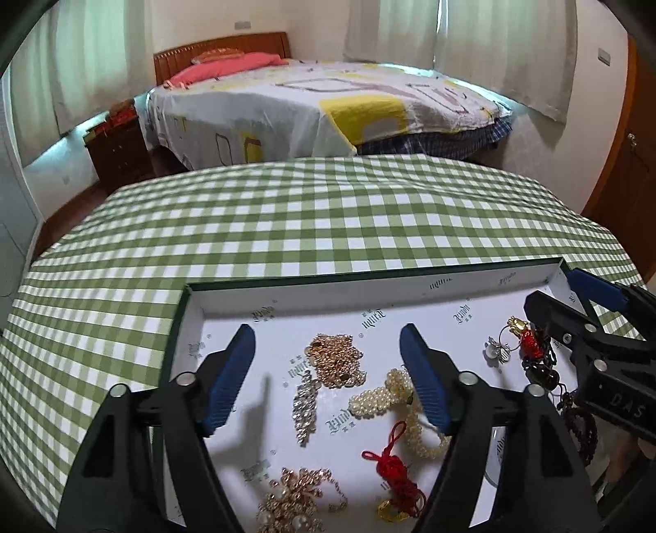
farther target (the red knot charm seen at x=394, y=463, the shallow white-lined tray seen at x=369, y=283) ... The shallow white-lined tray
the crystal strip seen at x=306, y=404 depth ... 13.1 centimeters
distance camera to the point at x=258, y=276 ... 19.8 centimeters
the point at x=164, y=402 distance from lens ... 5.6 centimeters
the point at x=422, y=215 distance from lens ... 24.3 centimeters
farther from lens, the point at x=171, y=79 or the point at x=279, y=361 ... The point at x=171, y=79
